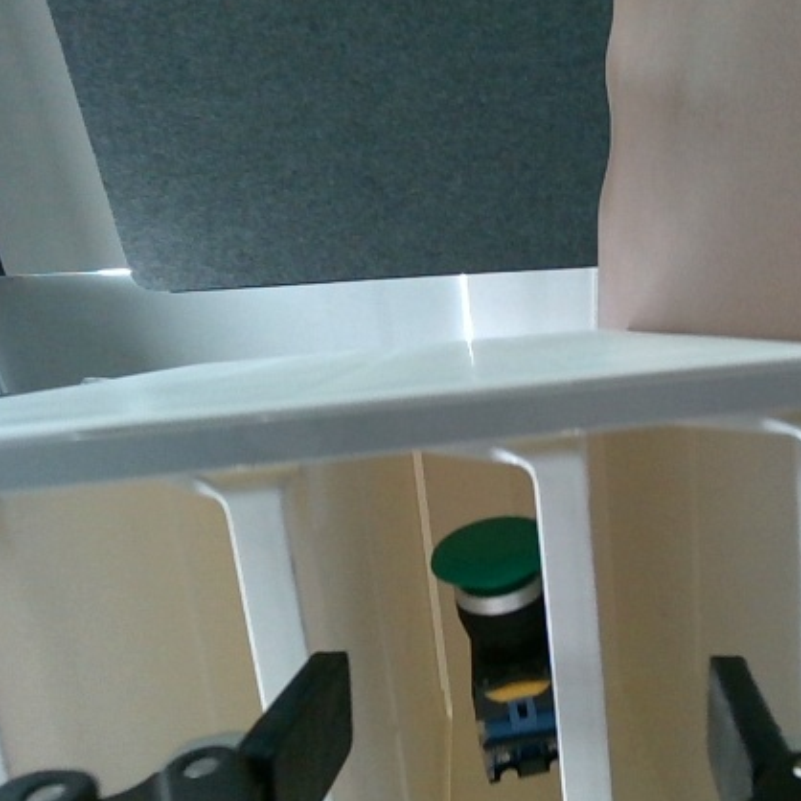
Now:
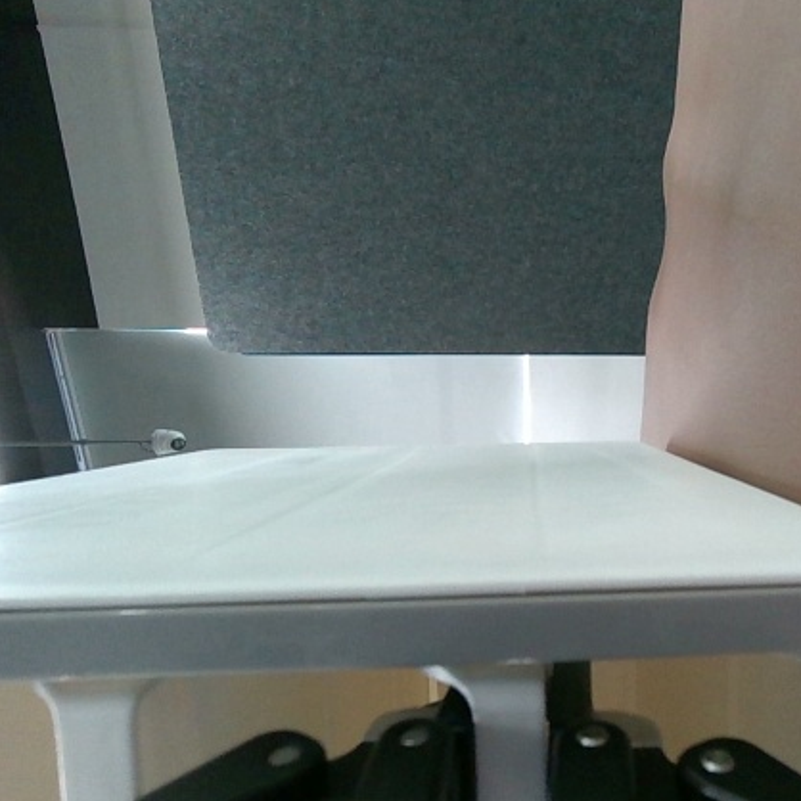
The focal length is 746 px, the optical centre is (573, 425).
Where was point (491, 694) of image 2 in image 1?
[546, 465]
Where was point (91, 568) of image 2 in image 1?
[217, 403]
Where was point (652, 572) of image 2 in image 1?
[657, 365]
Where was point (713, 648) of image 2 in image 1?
[706, 415]
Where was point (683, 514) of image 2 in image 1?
[664, 350]
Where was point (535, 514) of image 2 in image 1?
[545, 359]
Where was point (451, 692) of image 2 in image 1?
[509, 475]
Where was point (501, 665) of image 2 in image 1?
[556, 439]
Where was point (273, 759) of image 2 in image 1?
on the gripper
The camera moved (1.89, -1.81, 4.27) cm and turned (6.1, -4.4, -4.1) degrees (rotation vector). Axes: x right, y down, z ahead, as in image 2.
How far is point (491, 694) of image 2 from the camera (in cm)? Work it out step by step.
Match in image 1: (546, 465)
Lens distortion: small
Without the rotation = (546, 465) rotated by (-6.1, 4.4, 4.1) degrees = (598, 545)
Shift in y = 545 - 694 = -149 px
Pixels from centre = 545 - 425 = 120 px
Depth = (focal length * move down - pixels from centre * move ahead) / shift = (746 * (-1.81) - 120 * 4.27) / (-149) = (-1350.26 - 512.4) / (-149) = -1862.66 / (-149) = 12.5 cm
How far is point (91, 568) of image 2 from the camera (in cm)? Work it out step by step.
Match in image 1: (217, 403)
Lens distortion: small
Without the rotation = (217, 403) rotated by (-6.1, 4.4, 4.1) degrees = (284, 459)
Shift in x = 284 - 91 = 193 px
Pixels from centre = 284 - 573 = -289 px
Depth = (focal length * move right - pixels from centre * move ahead) / shift = (746 * 1.89 - (-289) * 4.27) / 193 = (1409.94 - (-1234.03)) / 193 = 2643.97 / 193 = 13.7 cm
